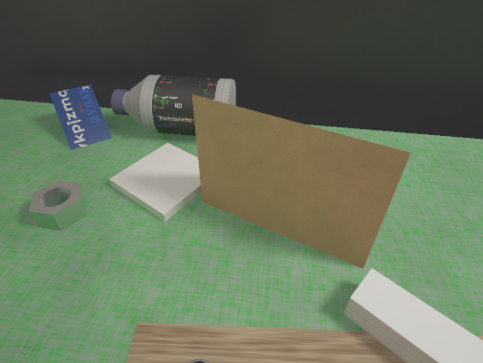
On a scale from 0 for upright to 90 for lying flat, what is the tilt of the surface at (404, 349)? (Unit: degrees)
0
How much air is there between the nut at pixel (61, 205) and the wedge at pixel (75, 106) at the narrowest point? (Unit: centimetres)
7.8
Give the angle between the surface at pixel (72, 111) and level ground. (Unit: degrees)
38
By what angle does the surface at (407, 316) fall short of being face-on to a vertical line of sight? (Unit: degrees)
0
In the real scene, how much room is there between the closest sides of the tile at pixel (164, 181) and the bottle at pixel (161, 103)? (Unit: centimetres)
1.4
